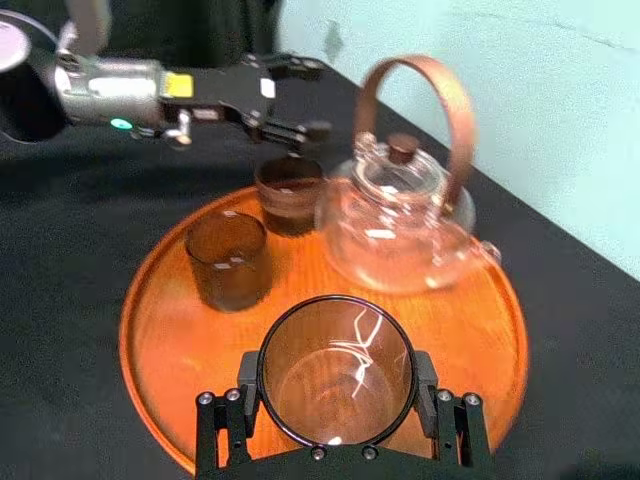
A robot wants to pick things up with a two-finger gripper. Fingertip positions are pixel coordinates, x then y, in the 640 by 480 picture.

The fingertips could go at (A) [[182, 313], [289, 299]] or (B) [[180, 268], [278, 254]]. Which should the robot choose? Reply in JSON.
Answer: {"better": "B", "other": "slips"}

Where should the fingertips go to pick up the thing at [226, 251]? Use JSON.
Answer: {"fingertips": [[178, 273], [280, 253]]}

